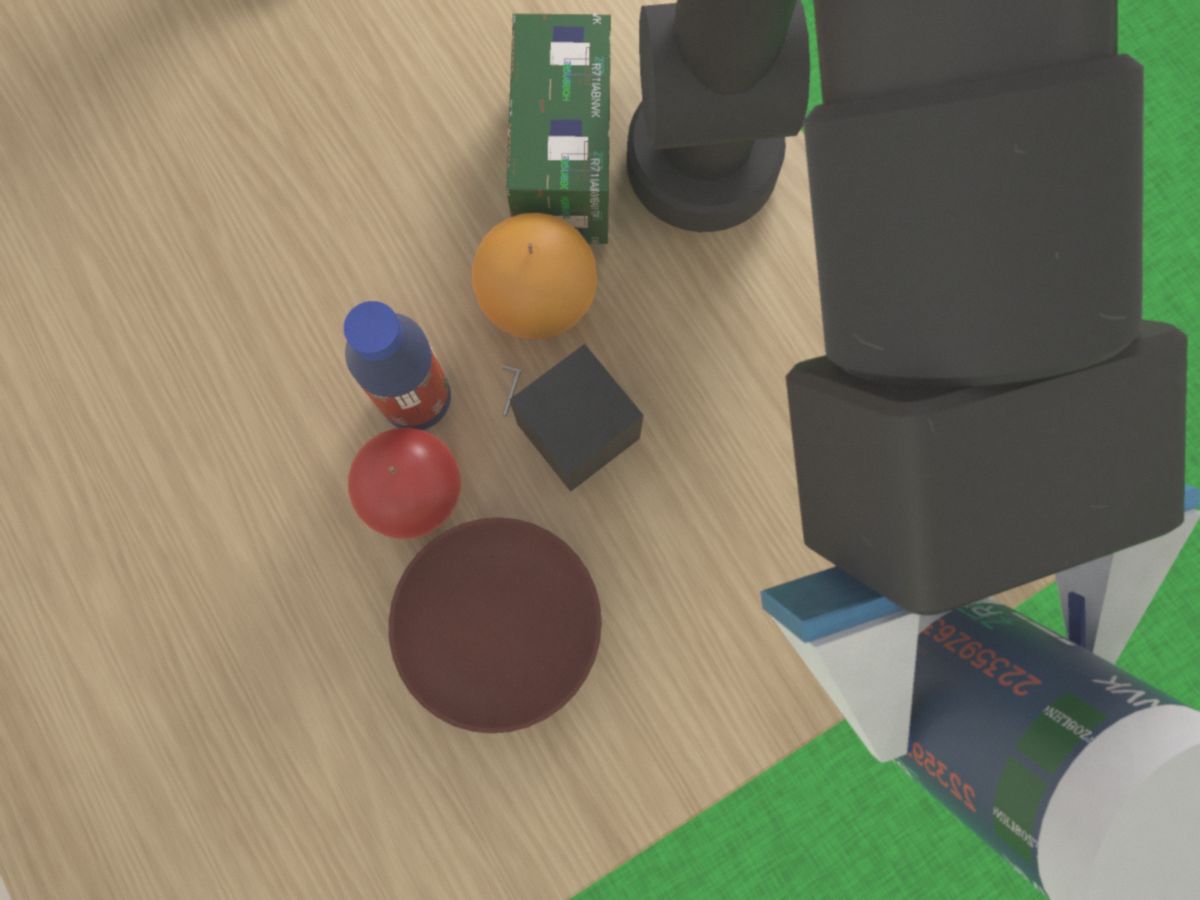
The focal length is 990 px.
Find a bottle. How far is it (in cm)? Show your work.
Location: (1056, 757)
Edges: (1003, 858), (1111, 663)
Size in the image = sqrt((1111 - 1003)**2 + (858 - 663)**2) = 223 px
True size ~ 5.5 cm
Distance from the camera = focal length * true size / size in the image = 990 * 5.5 / 223 = 24.4 cm
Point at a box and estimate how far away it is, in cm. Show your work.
Location: (560, 120)
Edges: (557, 217), (559, 14)
Size in the image = sqrt((559 - 557)**2 + (217 - 14)**2) = 203 px
True size ~ 13.3 cm
Distance from the camera = focal length * true size / size in the image = 990 * 13.3 / 203 = 64.9 cm
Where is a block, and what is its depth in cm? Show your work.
Location: (577, 417)
Edges: (536, 448), (618, 385)
Size in the image = sqrt((618 - 536)**2 + (448 - 385)**2) = 103 px
True size ~ 6.3 cm
Distance from the camera = focal length * true size / size in the image = 990 * 6.3 / 103 = 60.6 cm
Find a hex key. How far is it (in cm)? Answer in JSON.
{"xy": [513, 386], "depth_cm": 66.5}
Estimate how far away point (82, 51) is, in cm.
72.9
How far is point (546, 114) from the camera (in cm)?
63.0
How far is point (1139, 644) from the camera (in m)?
1.380
